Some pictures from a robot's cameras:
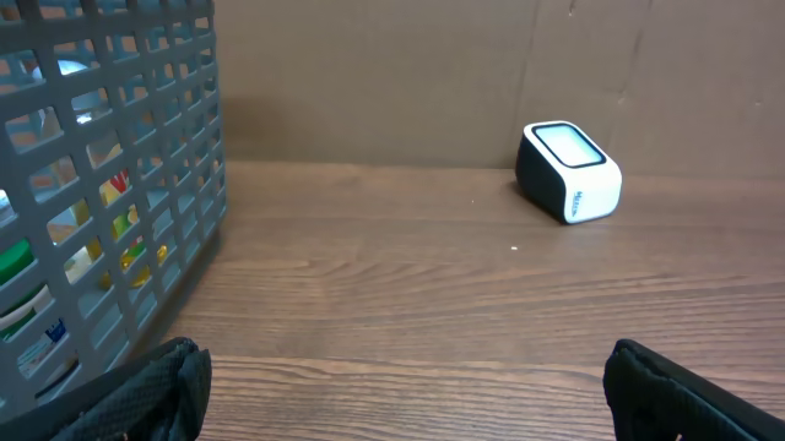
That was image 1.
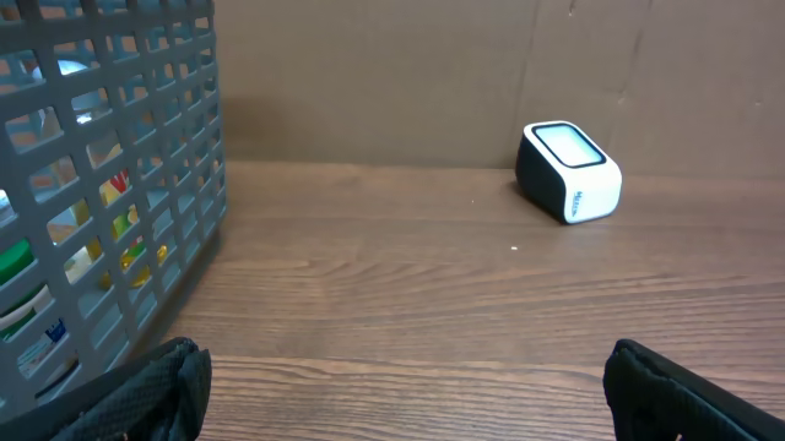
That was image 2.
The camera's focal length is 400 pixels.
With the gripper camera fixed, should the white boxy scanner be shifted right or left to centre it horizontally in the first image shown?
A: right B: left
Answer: B
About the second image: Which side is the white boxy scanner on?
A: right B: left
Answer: A
